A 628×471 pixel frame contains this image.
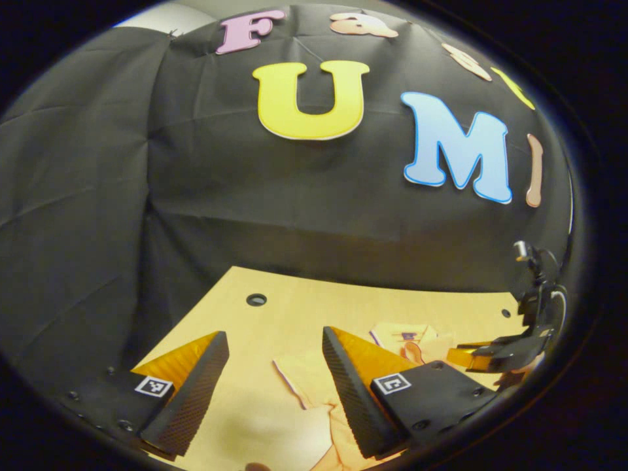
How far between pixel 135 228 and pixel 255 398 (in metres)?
0.842

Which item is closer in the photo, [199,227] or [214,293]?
[214,293]

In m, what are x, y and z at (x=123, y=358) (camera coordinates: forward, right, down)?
(0.475, -0.820, 0.653)

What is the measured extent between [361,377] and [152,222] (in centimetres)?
94.9

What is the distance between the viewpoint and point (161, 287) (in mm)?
771

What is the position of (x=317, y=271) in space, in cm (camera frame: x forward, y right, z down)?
(67.2, 1.4, 13.3)

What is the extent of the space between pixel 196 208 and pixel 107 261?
452mm

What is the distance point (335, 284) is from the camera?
0.665m

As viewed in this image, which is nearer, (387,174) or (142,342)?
(387,174)

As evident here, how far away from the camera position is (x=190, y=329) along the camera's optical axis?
1.265 ft

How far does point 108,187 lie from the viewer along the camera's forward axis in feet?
1.571

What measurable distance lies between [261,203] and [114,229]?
609mm

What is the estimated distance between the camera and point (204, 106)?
556mm

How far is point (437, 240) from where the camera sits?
1.929 feet

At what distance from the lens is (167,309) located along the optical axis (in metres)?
0.802

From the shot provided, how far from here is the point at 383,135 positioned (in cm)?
52.3

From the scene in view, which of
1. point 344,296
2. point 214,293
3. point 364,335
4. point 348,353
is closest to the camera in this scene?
point 348,353

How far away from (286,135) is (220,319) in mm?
604

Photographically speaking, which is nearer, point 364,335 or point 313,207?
point 364,335

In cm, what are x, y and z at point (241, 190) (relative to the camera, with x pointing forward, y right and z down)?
(61.5, -22.5, -16.3)

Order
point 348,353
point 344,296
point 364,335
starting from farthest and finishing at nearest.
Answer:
point 344,296
point 364,335
point 348,353

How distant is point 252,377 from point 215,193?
61.6cm

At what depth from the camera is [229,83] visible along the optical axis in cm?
52.2
